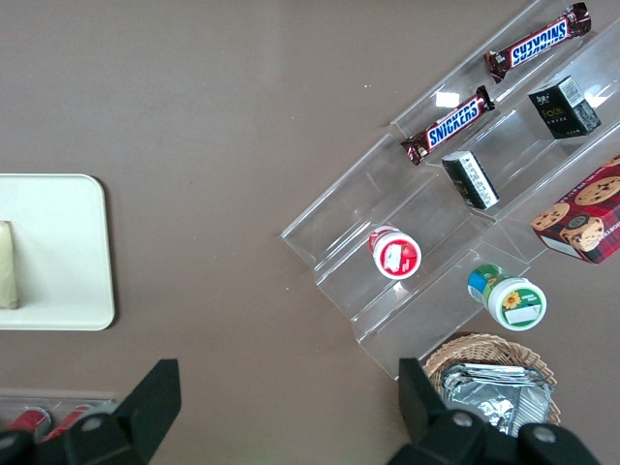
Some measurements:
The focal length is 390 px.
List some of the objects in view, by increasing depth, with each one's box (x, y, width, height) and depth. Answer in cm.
- white green-labeled jar: [468, 264, 78, 67], 37.4 cm
- white red-labeled jar: [368, 225, 53, 55], 41.3 cm
- chocolate bar: [401, 86, 94, 79], 50.8 cm
- clear plastic organizer: [282, 2, 338, 375], 52.9 cm
- wicker basket: [424, 334, 136, 90], 60.4 cm

